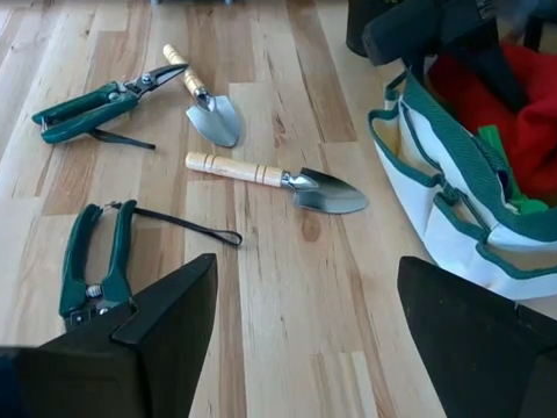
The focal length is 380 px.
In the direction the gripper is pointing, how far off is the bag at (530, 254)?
10.9 centimetres ahead.
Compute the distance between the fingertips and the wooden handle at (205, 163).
26.9 centimetres, roughly.
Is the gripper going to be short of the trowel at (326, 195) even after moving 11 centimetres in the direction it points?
Yes.
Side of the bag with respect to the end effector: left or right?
Should be right.
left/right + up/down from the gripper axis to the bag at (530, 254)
In the gripper's frame, pointing the fingers straight at the bag at (530, 254) calls for a shift of 14.7 centimetres to the right and 4.7 centimetres down.
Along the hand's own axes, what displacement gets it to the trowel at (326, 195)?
It's 3.8 centimetres to the right, 5.1 centimetres down and 24.1 centimetres forward.
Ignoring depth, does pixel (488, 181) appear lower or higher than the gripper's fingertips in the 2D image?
Pixel (488, 181) is higher in the 2D image.
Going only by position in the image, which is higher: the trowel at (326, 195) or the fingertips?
In the image, the trowel at (326, 195) appears higher than the fingertips.
